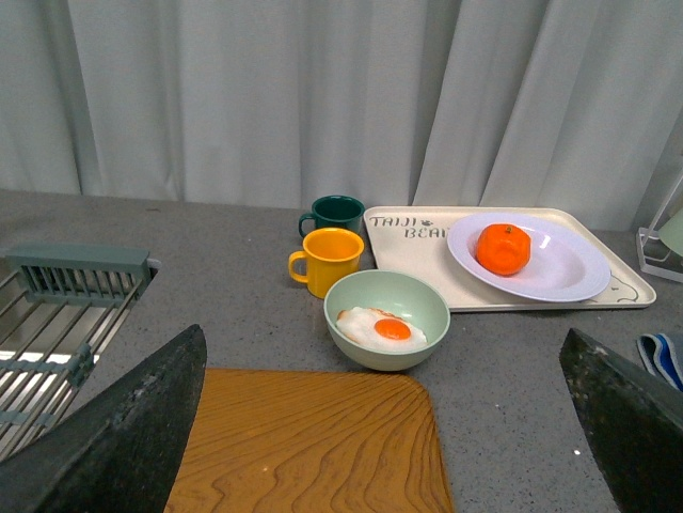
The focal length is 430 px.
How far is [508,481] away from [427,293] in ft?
0.68

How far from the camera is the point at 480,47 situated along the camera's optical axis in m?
0.60

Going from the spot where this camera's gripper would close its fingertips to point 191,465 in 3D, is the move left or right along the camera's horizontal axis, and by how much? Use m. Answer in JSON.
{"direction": "left", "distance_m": 0.131}

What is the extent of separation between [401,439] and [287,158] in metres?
0.49

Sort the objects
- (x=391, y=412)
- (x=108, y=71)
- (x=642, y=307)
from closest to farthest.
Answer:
(x=391, y=412) → (x=642, y=307) → (x=108, y=71)

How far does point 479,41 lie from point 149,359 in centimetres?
65.0

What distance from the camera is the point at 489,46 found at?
0.60 meters

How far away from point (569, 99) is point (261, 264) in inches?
21.01

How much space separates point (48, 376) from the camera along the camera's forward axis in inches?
19.58

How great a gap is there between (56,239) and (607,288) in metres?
0.83

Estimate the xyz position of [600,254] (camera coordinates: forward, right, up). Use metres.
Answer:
(0.633, 0.388, 0.012)

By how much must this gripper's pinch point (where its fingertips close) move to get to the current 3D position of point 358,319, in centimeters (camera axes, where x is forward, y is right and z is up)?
(38.2, 1.0, -4.2)

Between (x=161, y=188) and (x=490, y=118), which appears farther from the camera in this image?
(x=161, y=188)

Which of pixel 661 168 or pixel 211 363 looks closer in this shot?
pixel 211 363

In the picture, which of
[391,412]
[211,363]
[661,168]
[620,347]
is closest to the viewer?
[391,412]

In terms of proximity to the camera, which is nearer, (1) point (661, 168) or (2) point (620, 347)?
(2) point (620, 347)

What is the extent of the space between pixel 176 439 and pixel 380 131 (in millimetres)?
649

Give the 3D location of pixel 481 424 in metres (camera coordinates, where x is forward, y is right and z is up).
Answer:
(0.406, 0.135, -0.155)

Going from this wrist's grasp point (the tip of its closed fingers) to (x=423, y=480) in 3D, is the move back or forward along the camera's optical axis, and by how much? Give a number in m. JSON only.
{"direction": "forward", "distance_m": 0.246}

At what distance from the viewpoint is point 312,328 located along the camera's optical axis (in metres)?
0.51

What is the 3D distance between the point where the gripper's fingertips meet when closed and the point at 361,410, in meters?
0.32

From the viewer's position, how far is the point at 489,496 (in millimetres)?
347

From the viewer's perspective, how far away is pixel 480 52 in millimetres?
603

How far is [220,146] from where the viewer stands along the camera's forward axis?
0.70 meters

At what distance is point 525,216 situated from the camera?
712 millimetres

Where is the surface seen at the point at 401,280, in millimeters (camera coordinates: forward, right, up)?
(513, 73, -21)

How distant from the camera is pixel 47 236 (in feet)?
2.15
